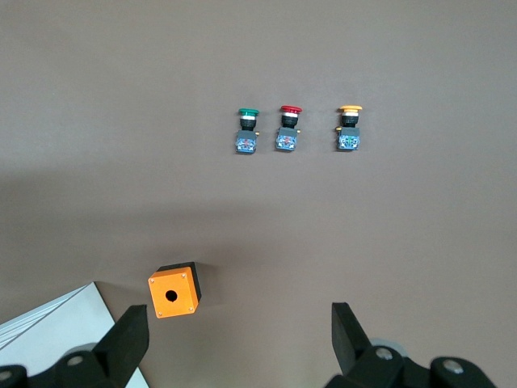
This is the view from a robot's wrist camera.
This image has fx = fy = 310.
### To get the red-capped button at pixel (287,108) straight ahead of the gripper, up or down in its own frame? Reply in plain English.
For pointing at the red-capped button at pixel (287,108), the required vertical shift in gripper coordinates is up.

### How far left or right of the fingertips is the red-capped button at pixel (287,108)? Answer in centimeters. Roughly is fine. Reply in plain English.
Measured left/right from the fingertips, the red-capped button at pixel (287,108) sits 6 centimeters right.

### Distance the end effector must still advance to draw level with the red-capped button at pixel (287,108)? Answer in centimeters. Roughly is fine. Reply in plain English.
The approach depth from the fingertips to the red-capped button at pixel (287,108) is about 41 centimeters.

